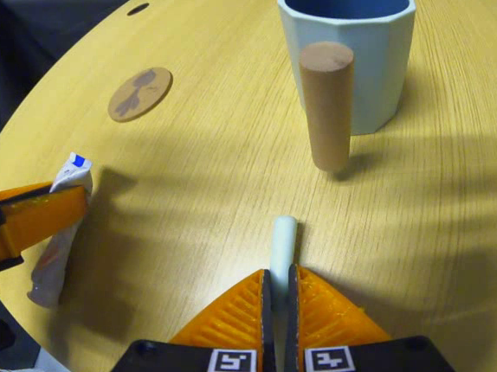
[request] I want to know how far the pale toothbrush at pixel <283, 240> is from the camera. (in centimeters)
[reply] That's 14.5 centimeters.
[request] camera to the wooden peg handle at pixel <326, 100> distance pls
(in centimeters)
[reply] About 10.5 centimeters.
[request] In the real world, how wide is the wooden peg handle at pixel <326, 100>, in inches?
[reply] Best guess: 0.8 inches.
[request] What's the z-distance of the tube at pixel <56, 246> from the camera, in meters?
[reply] About 0.153 meters.
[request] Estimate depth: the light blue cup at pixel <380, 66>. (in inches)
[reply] 5.1 inches from the camera.
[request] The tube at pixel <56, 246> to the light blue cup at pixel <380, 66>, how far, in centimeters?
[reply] Approximately 26.2 centimeters.
